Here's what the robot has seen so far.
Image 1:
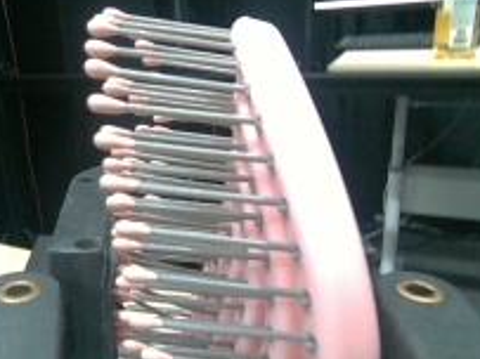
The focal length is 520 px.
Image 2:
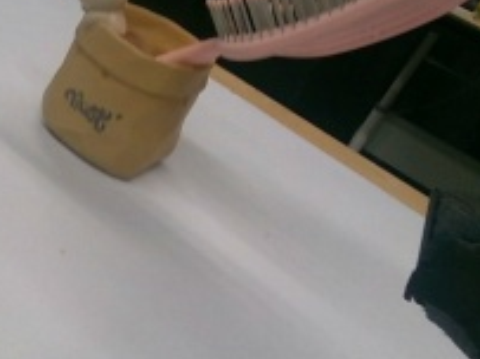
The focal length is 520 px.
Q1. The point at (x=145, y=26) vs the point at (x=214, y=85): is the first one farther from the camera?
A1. No

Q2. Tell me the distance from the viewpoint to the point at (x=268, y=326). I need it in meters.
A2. 0.25 m

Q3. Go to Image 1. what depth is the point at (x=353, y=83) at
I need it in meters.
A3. 0.99 m

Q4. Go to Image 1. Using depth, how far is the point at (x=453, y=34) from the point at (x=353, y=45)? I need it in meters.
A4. 0.29 m

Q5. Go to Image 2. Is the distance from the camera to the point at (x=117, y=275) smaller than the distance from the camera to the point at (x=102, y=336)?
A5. No

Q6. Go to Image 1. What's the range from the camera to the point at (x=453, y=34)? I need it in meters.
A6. 1.12 m

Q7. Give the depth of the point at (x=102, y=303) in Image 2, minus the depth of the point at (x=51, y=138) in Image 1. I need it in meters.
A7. -1.12 m

